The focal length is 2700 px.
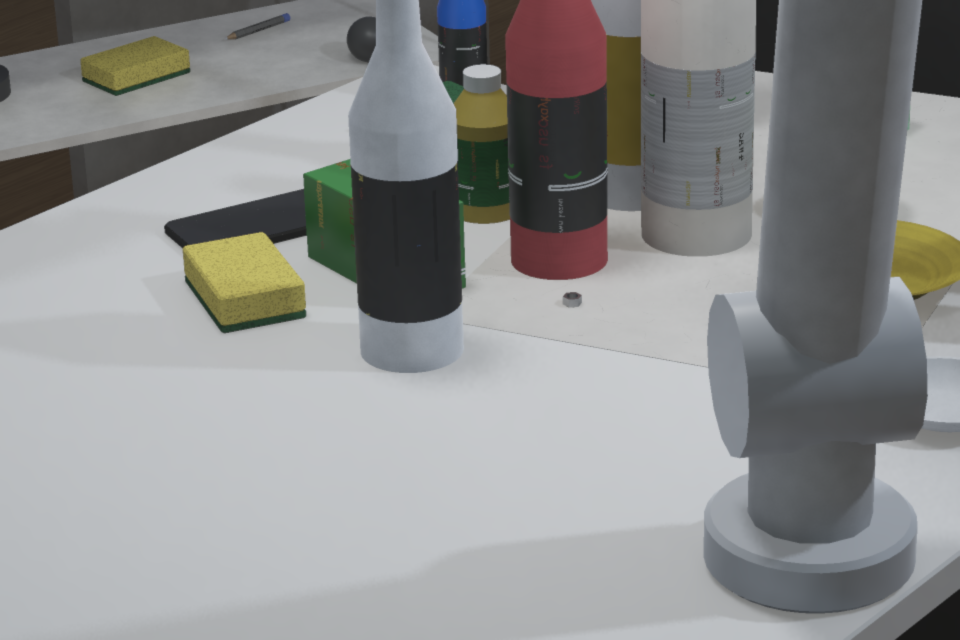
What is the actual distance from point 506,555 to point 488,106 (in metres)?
0.54

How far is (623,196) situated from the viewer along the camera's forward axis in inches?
86.07

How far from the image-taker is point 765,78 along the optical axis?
8.048ft

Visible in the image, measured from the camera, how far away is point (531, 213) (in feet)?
6.75

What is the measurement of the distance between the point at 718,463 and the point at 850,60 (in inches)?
16.60

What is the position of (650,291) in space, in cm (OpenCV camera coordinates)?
(13.0, -2.2, 205.4)

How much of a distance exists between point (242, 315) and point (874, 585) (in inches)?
22.91

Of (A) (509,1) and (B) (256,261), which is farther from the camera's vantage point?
(A) (509,1)

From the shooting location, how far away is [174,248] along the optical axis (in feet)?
7.06

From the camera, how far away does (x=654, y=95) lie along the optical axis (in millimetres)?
2068

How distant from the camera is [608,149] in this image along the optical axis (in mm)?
2173

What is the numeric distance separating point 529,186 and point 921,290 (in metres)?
0.31

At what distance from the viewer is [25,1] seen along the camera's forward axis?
201.78 inches

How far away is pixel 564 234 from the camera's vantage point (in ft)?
6.76

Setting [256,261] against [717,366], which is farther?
[256,261]

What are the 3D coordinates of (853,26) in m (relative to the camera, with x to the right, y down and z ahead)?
(0.201, -0.158, 1.451)

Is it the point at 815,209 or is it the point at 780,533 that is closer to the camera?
the point at 815,209
